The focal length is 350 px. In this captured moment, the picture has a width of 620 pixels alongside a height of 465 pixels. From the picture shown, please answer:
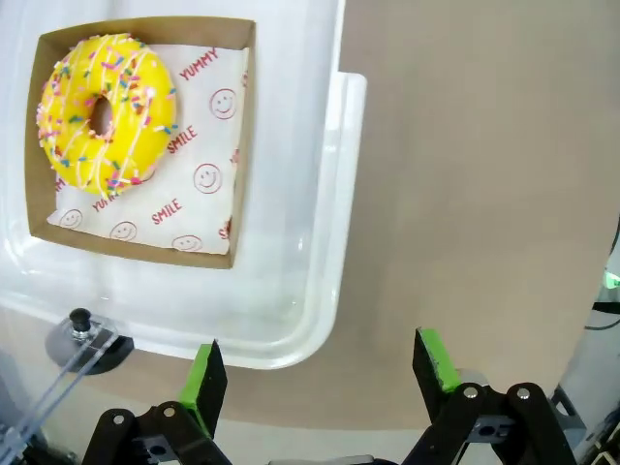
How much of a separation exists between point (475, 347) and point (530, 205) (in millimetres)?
116

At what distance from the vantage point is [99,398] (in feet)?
0.83

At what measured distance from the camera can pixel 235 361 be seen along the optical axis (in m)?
0.21

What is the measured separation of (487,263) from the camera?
225 millimetres

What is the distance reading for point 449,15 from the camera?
179mm

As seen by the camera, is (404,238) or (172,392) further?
(172,392)

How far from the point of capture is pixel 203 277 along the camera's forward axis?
212 mm

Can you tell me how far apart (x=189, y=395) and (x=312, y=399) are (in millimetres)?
171

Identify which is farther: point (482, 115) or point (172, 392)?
point (172, 392)

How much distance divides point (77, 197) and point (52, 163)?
0.04 m

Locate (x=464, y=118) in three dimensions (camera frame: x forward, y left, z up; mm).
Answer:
(198, -98, 75)

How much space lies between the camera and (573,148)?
0.20 m

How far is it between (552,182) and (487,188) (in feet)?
0.20

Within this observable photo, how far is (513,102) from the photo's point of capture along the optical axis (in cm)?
19.5

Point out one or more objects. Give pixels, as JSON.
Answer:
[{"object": "yellow sprinkled donut", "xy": [108, 110]}]

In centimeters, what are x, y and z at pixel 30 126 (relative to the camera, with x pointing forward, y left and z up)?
(16.0, 17.3, 6.9)

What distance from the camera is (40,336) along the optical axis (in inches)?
9.28

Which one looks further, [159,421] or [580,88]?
[580,88]
